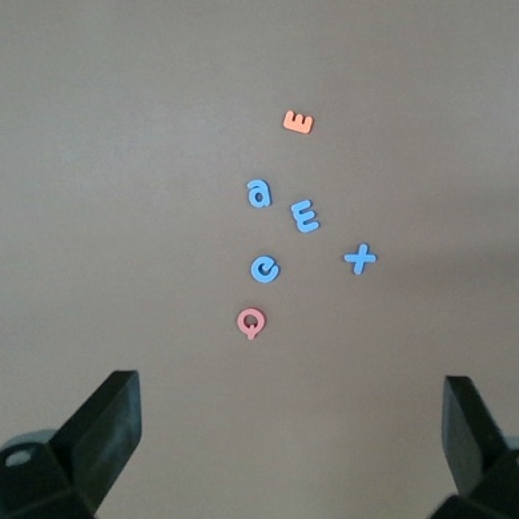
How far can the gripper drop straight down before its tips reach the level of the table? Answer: 18.4 in
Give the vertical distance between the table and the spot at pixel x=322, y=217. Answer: 0.0 in
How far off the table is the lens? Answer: 24.6 in
